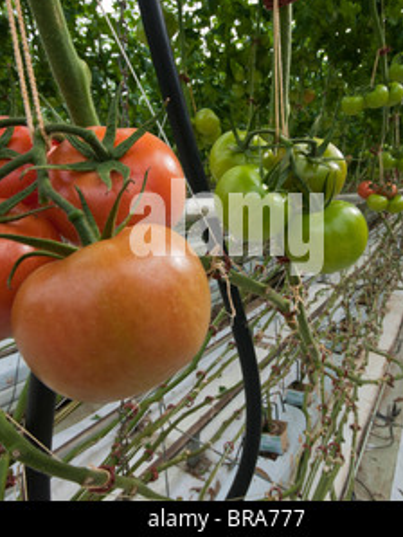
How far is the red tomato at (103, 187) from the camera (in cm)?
24.0
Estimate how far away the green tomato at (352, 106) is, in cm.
98.1
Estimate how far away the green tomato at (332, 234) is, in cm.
45.7
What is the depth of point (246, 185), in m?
0.389
